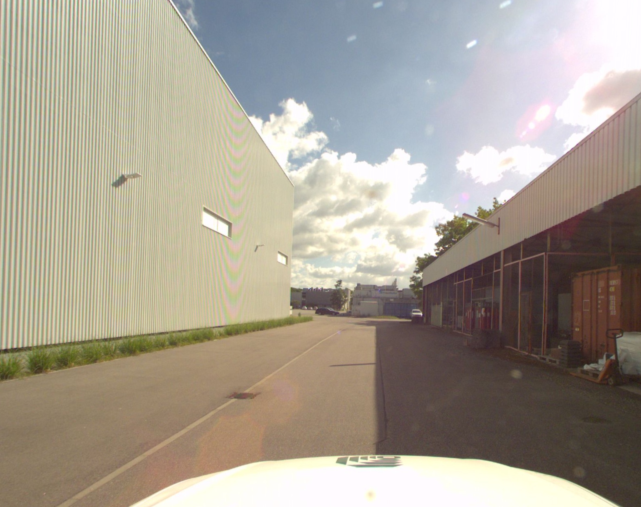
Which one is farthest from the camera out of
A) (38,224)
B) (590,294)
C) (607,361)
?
(38,224)

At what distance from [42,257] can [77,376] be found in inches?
200

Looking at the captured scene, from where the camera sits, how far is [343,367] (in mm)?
10081

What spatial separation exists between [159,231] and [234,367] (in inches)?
377

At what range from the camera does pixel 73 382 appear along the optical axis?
25.9 feet

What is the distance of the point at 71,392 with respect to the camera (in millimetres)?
7067

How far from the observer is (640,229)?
1579 cm

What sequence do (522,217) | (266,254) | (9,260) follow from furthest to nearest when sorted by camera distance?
(266,254)
(522,217)
(9,260)

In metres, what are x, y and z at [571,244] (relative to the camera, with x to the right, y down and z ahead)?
(13.57, -0.52, 20.19)

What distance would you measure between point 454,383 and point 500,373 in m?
1.91

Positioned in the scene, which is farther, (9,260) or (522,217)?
(522,217)

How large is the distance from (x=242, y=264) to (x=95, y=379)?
2002 centimetres

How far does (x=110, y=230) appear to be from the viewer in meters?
14.9

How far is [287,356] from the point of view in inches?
501

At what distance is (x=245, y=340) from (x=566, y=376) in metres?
13.0

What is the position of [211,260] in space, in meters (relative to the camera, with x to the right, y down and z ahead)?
(-5.99, 0.51, 23.24)

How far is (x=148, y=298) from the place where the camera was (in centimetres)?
1697

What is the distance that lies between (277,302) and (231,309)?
1184cm

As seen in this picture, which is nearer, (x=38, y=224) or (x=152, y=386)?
(x=152, y=386)

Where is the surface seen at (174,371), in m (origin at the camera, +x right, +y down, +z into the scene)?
(-3.37, 2.75, 9.37)

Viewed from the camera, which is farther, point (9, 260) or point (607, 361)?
point (9, 260)

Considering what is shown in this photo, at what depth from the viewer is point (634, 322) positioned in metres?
8.44

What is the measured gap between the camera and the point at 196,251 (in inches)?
841
